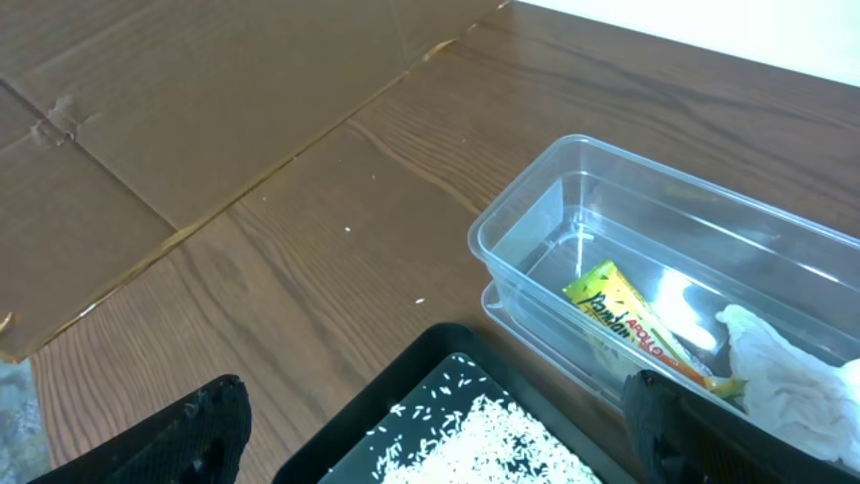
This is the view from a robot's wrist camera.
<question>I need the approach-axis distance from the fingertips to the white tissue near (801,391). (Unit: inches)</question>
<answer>Along the gripper's pointing direction, the white tissue near (801,391) lies ahead of the fingertips by 5.1 in.</answer>
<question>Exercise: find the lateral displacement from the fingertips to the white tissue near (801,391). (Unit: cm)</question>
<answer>Centering the tool tip on the white tissue near (801,391) calls for a sideways translation of 22.8 cm to the right.</answer>
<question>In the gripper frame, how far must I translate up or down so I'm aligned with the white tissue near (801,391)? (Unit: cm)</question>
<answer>The up/down offset of the white tissue near (801,391) from the tool axis, in the gripper's frame, is 12.8 cm down.</answer>
